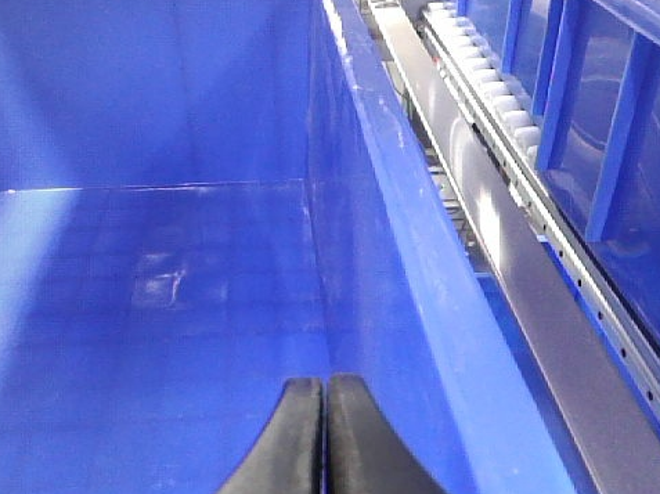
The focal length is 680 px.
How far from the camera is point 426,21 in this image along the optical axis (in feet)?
3.04

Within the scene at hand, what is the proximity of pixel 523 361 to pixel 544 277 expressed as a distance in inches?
2.18

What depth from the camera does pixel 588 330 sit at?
1.253 ft

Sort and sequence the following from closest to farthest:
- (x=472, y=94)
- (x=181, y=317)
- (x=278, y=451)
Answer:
(x=278, y=451)
(x=181, y=317)
(x=472, y=94)

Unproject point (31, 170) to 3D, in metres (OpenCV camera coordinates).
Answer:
(-0.231, -0.059, 0.530)

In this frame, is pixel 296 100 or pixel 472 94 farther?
pixel 472 94

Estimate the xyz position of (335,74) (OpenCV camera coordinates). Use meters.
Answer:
(0.003, -0.087, 0.346)

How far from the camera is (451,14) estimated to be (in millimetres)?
920

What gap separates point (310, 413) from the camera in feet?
0.33

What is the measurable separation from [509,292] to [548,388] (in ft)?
0.23

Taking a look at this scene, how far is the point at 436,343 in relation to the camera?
6.25 inches

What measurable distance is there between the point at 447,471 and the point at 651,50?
33.5 cm

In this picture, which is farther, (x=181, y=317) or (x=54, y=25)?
(x=54, y=25)

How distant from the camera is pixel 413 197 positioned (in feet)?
0.71

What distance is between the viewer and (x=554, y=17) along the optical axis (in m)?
0.56

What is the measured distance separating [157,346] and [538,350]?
8.42 inches

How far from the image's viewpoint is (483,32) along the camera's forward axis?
809 mm

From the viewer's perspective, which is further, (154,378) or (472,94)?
(472,94)

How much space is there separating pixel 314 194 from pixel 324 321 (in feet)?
0.32

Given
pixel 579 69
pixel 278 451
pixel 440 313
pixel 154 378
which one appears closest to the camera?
pixel 278 451

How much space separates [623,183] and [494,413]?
1.140 feet

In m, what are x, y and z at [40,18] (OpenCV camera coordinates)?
(-0.196, -0.155, 0.467)

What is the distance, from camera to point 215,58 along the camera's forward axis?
0.49 metres
